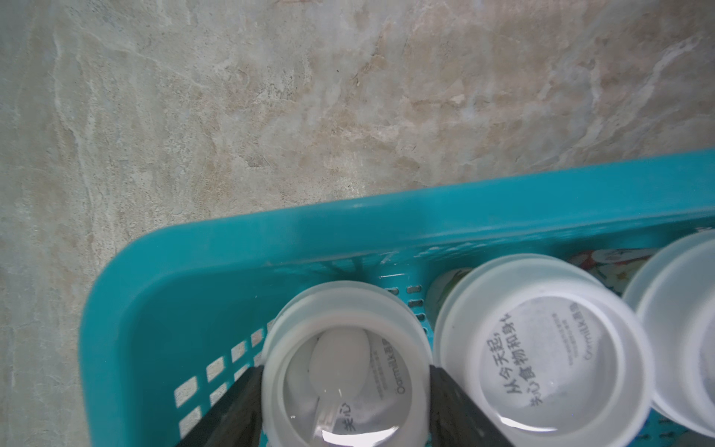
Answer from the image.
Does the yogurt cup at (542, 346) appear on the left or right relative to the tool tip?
Right
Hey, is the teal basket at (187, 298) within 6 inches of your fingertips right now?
Yep
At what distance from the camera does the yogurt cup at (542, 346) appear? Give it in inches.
~4 inches
